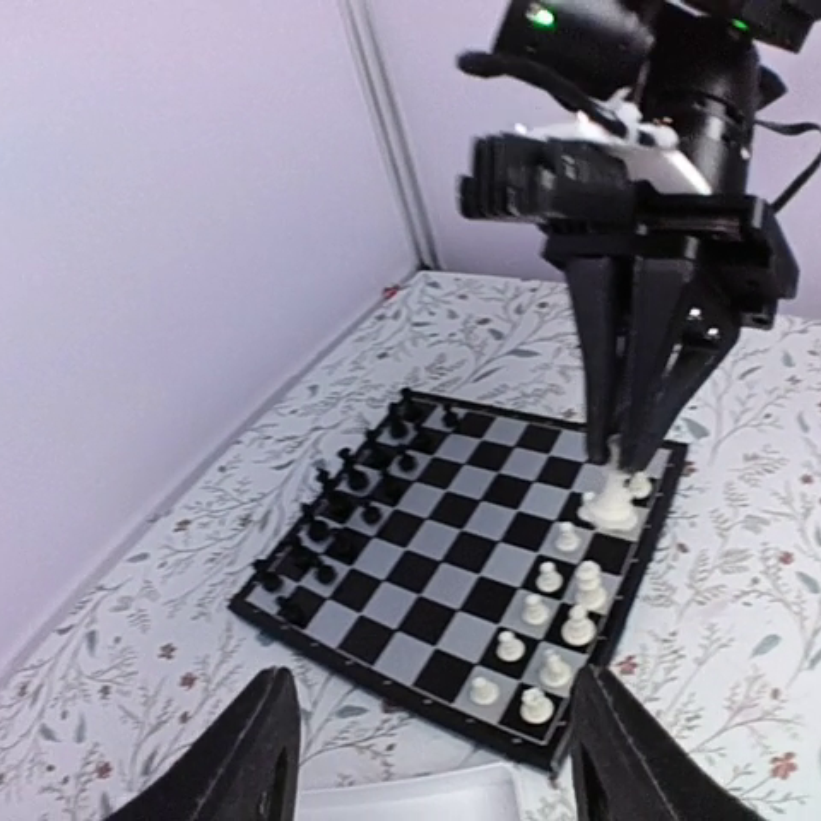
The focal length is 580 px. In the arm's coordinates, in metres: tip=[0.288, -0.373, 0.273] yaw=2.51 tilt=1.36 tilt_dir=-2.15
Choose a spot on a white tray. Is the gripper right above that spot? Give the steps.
White tray: at (481, 794)
Going straight down, the gripper lands: below the picture
Offset right in the picture ~ -0.033 m
Offset up in the picture ~ 0.045 m
Picture right, in the arm's axes = (cos(yaw), sin(yaw)) = (cos(2.51), sin(2.51)) = (-0.807, 0.590)
Picture up, in the arm's axes = (-sin(yaw), cos(yaw)) = (-0.590, -0.807)
Move = offset right * picture right + offset up * picture up = -0.033 * (-0.807, 0.590) + 0.045 * (-0.590, -0.807) = (0.000, -0.056) m
Goal = tip + move = (0.288, -0.373) + (0.000, -0.056) = (0.288, -0.429) m
Distance to move = sqrt(0.000**2 + (-0.056)**2) = 0.056 m
Lined up (within 0.02 m)? 0.056 >= 0.02, so no
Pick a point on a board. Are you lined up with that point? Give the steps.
Board: at (397, 577)
Going straight down, the gripper lands: below the picture
Offset right in the picture ~ -0.086 m
Offset up in the picture ~ 0.207 m
Picture right, in the arm's axes = (cos(yaw), sin(yaw)) = (cos(2.51), sin(2.51)) = (-0.807, 0.590)
Picture up, in the arm's axes = (-sin(yaw), cos(yaw)) = (-0.590, -0.807)
Move = offset right * picture right + offset up * picture up = -0.086 * (-0.807, 0.590) + 0.207 * (-0.590, -0.807) = (-0.053, -0.218) m
Goal = tip + move = (0.288, -0.373) + (-0.053, -0.218) = (0.235, -0.591) m
Distance to move = sqrt((-0.053)**2 + (-0.218)**2) = 0.224 m
Lined up (within 0.02 m)? 0.224 >= 0.02, so no
